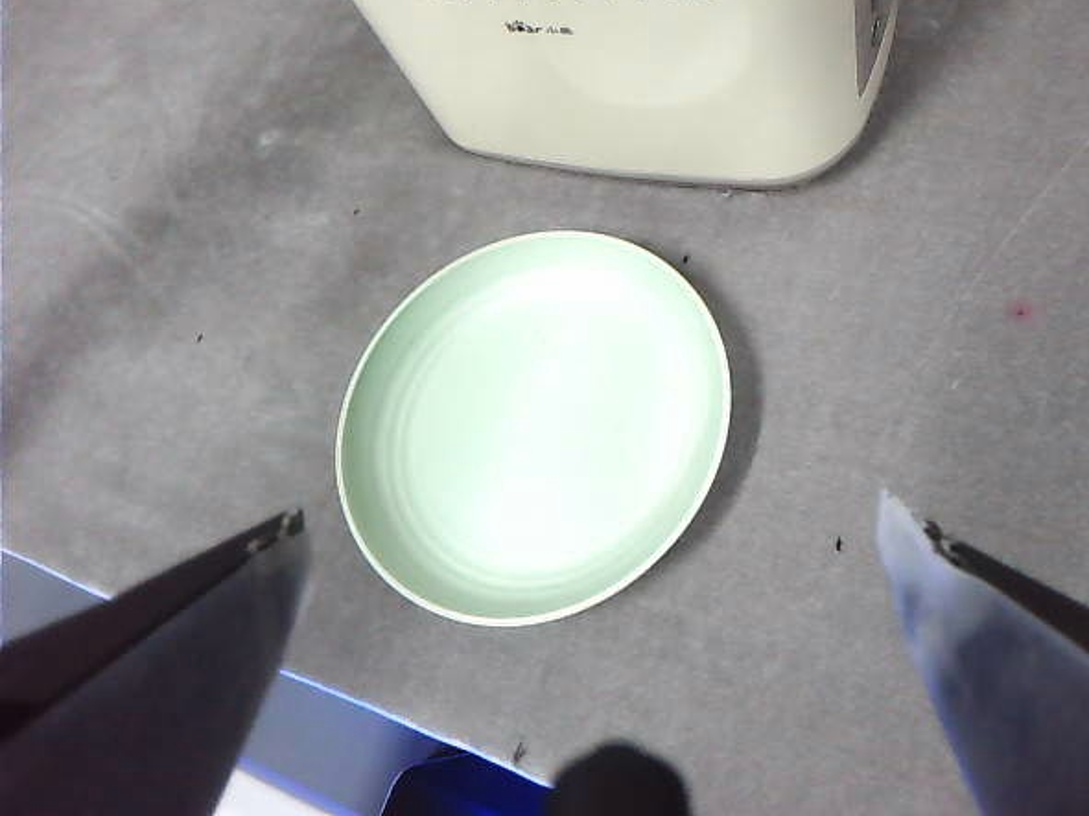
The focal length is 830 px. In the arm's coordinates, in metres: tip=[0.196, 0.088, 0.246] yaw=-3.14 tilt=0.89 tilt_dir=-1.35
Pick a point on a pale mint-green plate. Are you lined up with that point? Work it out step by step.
Pale mint-green plate: pixel (535, 419)
Where the gripper would land, going straight down: (751, 706)
Error right in the image ≈ -0.097 m
Error up in the image ≈ 0.135 m
Image right, in the arm's axes = (cos(yaw), sin(yaw)) = (cos(-3.14), sin(-3.14)) = (-1.000, -0.002)
Image up, in the arm's axes = (-sin(yaw), cos(yaw)) = (0.002, -1.000)
Move = error right × image right + error up × image up = -0.097 × (-1.000, -0.002) + 0.135 × (0.002, -1.000) = (0.097, -0.135) m
Goal = tip + move = (0.196, 0.088) + (0.097, -0.135) = (0.293, -0.047) m
Length of the move = √(0.097² + (-0.135)²) = 0.166 m
Lined up (within 0.02 m)? 0.166 ≥ 0.02, so no
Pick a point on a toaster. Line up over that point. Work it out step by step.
Toaster: pixel (660, 56)
Where the gripper would land, going straight down: (751, 706)
Error right in the image ≈ -0.009 m
Error up in the image ≈ 0.241 m
Image right, in the arm's axes = (cos(yaw), sin(yaw)) = (cos(-3.14), sin(-3.14)) = (-1.000, -0.002)
Image up, in the arm's axes = (-sin(yaw), cos(yaw)) = (0.002, -1.000)
Move = error right × image right + error up × image up = -0.009 × (-1.000, -0.002) + 0.241 × (0.002, -1.000) = (0.009, -0.241) m
Goal = tip + move = (0.196, 0.088) + (0.009, -0.241) = (0.205, -0.153) m
Length of the move = √(0.009² + (-0.241)²) = 0.241 m
Lined up to begin with (within 0.02 m)? 0.241 ≥ 0.02, so no
